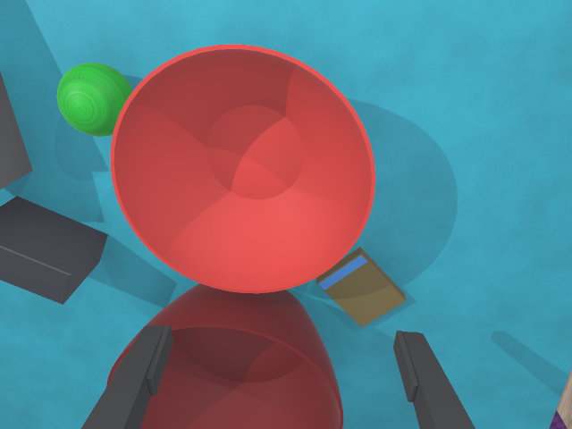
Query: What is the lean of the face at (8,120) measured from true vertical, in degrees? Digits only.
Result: 0
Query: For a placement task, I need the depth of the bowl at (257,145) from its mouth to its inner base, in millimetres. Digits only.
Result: 53
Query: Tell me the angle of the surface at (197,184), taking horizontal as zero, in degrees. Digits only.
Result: 45
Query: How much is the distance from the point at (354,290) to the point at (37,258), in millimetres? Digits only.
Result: 219
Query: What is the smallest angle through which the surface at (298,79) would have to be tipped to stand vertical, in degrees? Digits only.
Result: 33
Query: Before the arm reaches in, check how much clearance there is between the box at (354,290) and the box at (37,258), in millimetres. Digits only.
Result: 163
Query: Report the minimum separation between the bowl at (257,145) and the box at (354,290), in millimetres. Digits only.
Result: 49
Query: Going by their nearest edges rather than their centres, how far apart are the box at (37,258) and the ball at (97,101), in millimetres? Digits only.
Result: 84
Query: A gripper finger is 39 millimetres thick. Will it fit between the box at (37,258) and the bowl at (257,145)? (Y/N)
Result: Y.
